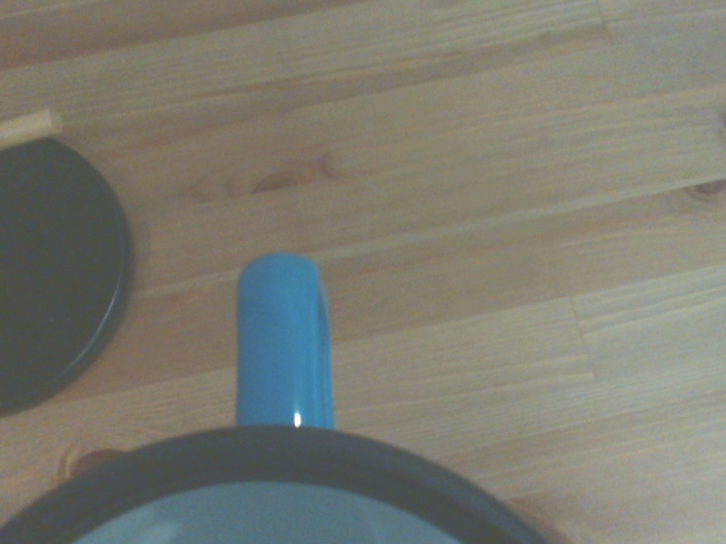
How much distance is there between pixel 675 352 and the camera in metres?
0.425

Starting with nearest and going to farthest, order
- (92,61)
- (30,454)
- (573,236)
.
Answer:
(30,454)
(573,236)
(92,61)

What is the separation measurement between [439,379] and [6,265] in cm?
23.2

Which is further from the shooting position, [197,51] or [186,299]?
[197,51]

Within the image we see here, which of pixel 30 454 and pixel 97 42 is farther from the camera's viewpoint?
pixel 97 42

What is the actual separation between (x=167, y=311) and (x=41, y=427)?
0.085 metres

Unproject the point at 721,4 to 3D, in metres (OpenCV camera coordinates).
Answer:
(0.210, -0.157, 0.485)

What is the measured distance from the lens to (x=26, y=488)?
15.93 inches

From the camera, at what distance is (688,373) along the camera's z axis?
421 millimetres

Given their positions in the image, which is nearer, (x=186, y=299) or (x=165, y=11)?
(x=186, y=299)

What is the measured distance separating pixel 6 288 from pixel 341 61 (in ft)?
0.729

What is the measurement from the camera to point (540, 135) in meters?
0.461

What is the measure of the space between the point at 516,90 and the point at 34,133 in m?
0.271

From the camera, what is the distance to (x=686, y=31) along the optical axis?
0.480 metres

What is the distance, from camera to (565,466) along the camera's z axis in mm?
407

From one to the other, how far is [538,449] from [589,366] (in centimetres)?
5.1

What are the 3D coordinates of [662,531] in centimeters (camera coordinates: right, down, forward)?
(14.5, 12.6, 39.8)

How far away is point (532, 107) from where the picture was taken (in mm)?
466

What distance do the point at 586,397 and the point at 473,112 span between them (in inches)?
6.70

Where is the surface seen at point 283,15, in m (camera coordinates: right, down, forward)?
(-0.047, -0.152, 0.483)

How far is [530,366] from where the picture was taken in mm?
422

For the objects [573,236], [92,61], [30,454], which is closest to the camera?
[30,454]

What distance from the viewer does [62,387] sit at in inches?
16.31
